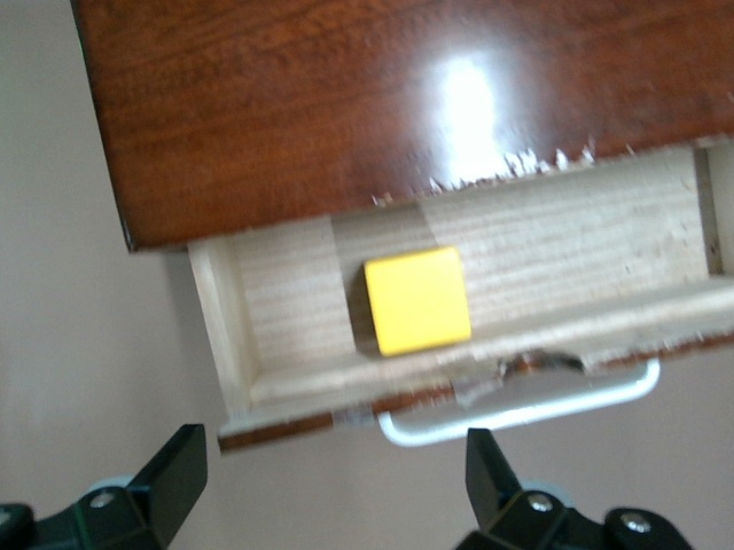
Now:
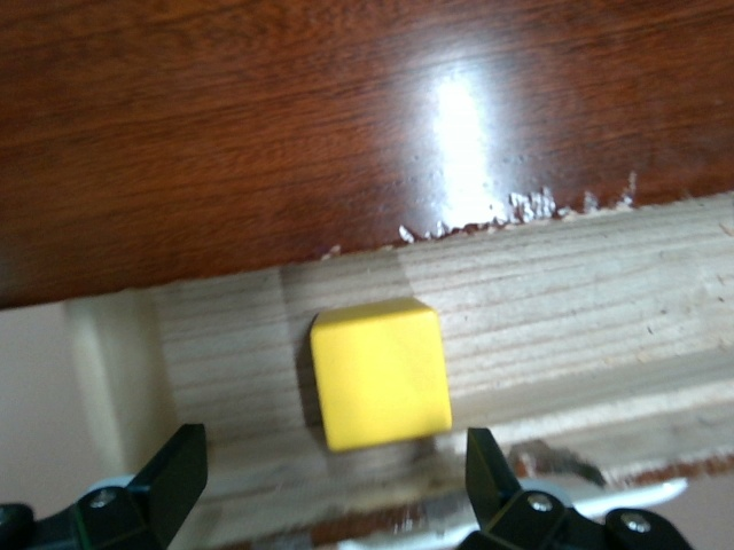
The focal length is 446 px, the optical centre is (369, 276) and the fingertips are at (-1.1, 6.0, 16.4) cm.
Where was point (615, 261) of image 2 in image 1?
[597, 215]
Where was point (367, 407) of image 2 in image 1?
[408, 321]
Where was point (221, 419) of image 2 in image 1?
[292, 347]
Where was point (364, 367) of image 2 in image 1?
[405, 292]
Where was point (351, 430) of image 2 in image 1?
[397, 339]
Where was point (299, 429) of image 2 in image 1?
[352, 351]
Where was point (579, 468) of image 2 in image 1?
[566, 361]
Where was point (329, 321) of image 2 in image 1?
[376, 261]
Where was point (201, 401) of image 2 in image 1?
[276, 334]
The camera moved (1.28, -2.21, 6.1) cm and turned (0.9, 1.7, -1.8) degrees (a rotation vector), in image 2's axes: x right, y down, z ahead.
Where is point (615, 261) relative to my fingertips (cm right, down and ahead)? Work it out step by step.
In image 1: (597, 215)
Lens distortion: small
Without the rotation = (597, 215) rotated by (-0.9, -1.7, 1.8) degrees = (582, 230)
Parallax in x = 582 − 615 = -33 px
Pixels from centre = 582 − 369 = 213 px
Depth = (focal length × move right − pixels from centre × move ahead) / parallax = (446 × 1.28 − 213 × 6.1) / (-33) = (570.88 − 1299.3) / (-33) = -728.42 / (-33) = 22.1 cm
Right of the camera = (x − centre x) × depth / focal length = (615 − 369) × 22.1 / 446 = 12.2 cm
Down from the camera = (y − centre y) × depth / focal length = (261 − 276) × 22.1 / 446 = -0.7 cm
Offset = (right, down, depth) − fingertips = (12.2, -0.7, 22.1) − (-1.1, 6.0, 16.4) = (13.3, -6.7, 5.7) cm
Would the fingertips close on that exact spot? no
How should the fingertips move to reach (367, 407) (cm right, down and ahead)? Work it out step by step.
In image 1: (408, 321)
Lens distortion: small
Without the rotation = (408, 321) rotated by (-0.9, -1.7, 1.8) degrees = (393, 329)
Parallax in y = 329 − 407 = -78 px
Pixels from centre = 329 − 276 = 53 px
Depth = (focal length × move down − pixels from centre × move ahead) / parallax = (446 × (-2.21) − 53 × 6.1) / (-78) = (-985.66 − 323.3) / (-78) = -1308.96 / (-78) = 16.8 cm
Right of the camera = (x − centre x) × depth / focal length = (367 − 369) × 16.8 / 446 = -0.1 cm
Down from the camera = (y − centre y) × depth / focal length = (407 − 276) × 16.8 / 446 = 4.9 cm
Offset = (right, down, depth) − fingertips = (-0.1, 4.9, 16.8) − (-1.1, 6.0, 16.4) = (1.0, -1.1, 0.4) cm
Would the fingertips close on that exact spot? maybe
